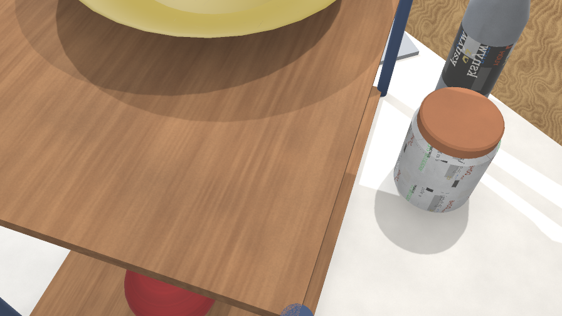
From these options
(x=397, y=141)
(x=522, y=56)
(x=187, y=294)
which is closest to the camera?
(x=187, y=294)

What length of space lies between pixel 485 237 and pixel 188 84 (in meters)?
0.379

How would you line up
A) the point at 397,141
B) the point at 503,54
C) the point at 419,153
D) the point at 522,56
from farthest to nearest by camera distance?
the point at 522,56 → the point at 397,141 → the point at 503,54 → the point at 419,153

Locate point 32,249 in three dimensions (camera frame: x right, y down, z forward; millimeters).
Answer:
(-243, 89, 500)

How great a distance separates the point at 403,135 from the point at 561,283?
22.0 cm

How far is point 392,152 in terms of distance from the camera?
1.899 ft

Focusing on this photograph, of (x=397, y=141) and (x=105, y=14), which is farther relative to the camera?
(x=397, y=141)

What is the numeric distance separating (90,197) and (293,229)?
0.091 meters

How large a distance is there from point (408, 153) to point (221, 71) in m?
0.277

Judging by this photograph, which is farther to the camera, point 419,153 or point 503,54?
point 503,54

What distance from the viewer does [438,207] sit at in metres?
0.519

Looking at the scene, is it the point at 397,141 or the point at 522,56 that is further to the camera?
the point at 522,56

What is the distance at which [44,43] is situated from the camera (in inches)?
11.06

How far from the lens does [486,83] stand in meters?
0.560

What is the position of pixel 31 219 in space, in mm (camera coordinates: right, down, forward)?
(-107, 26, 218)

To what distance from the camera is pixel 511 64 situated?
0.969 m

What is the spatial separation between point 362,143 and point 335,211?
9.6 cm

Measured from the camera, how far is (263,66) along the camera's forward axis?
0.275m

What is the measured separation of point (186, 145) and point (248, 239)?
5.8cm

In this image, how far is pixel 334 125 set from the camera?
0.252 meters

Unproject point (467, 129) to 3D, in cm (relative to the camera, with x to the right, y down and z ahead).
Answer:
(16.7, -2.6, 45.8)

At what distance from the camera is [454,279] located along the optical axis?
0.492 metres

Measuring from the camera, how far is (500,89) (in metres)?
1.021
